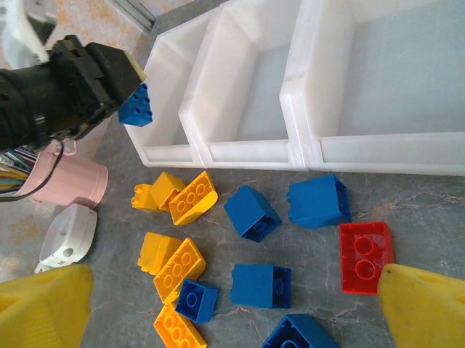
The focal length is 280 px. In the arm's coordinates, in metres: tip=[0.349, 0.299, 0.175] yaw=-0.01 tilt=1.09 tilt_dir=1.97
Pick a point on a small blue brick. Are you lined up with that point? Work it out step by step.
Small blue brick: at (254, 217)
Where the gripper would land if lowered vertically: (367, 302)
Gap right in the picture ≈ -0.072 m
Gap up in the picture ≈ 0.069 m
Picture right, in the arm's axes = (cos(yaw), sin(yaw)) = (cos(-0.01), sin(-0.01)) = (1.000, -0.010)
Picture up, in the arm's axes = (-sin(yaw), cos(yaw)) = (0.010, 1.000)
Move = gap right × picture right + gap up × picture up = -0.072 × (1.000, -0.010) + 0.069 × (0.010, 1.000) = (-0.071, 0.070) m
Target = tip + move = (0.349, 0.299) + (-0.071, 0.070) = (0.278, 0.369) m
Length of the move = √((-0.071)² + 0.070²) = 0.100 m
Lined up (within 0.02 m)? 0.100 ≥ 0.02, so no
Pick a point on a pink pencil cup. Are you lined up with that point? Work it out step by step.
Pink pencil cup: at (78, 180)
Where the gripper would land if lowered vertically: (367, 302)
Gap right in the picture ≈ -0.395 m
Gap up in the picture ≈ 0.194 m
Picture right, in the arm's axes = (cos(yaw), sin(yaw)) = (cos(-0.01), sin(-0.01)) = (1.000, -0.010)
Picture up, in the arm's axes = (-sin(yaw), cos(yaw)) = (0.010, 1.000)
Move = gap right × picture right + gap up × picture up = -0.395 × (1.000, -0.010) + 0.194 × (0.010, 1.000) = (-0.393, 0.198) m
Target = tip + move = (0.349, 0.299) + (-0.393, 0.198) = (-0.044, 0.497) m
Length of the move = √((-0.393)² + 0.198²) = 0.440 m
Lined up (within 0.02 m)? 0.440 ≥ 0.02, so no
